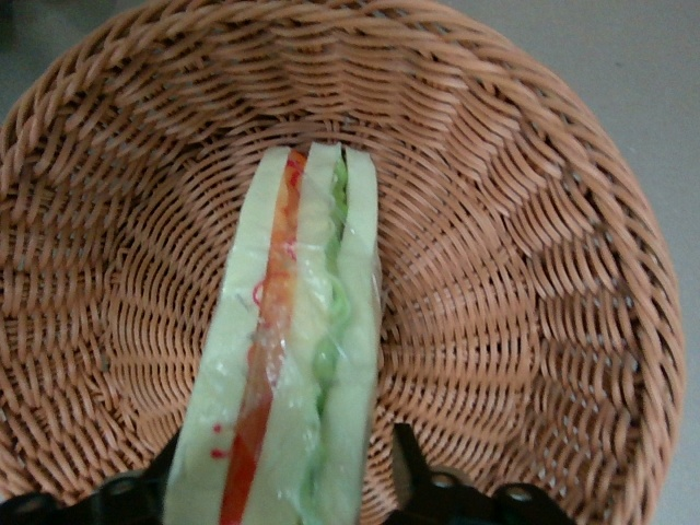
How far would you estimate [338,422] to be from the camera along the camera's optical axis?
0.12 metres

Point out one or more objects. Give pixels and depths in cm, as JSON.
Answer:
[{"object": "sandwich", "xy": [290, 361], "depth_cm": 12.1}, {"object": "reddish-brown wicker basket", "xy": [525, 273], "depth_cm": 18.3}]

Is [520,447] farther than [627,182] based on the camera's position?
Yes

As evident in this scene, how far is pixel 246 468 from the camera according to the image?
0.361ft

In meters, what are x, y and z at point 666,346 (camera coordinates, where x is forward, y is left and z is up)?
(0.148, -0.110, -0.027)

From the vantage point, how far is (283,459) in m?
0.11

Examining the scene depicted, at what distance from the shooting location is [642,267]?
147 mm

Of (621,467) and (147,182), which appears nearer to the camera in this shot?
(621,467)

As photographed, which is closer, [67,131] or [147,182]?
[67,131]

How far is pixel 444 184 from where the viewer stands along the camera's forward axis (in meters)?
0.19

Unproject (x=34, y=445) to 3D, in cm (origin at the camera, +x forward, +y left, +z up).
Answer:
(19.2, 14.5, -8.1)

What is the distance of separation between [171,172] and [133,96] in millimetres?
39

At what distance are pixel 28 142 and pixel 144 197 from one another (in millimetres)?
51

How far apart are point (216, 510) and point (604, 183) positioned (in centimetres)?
15.2

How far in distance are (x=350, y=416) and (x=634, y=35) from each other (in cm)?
19.2

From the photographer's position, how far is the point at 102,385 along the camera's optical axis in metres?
0.21

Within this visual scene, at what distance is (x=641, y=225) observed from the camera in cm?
14.2

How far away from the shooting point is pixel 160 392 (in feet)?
0.72
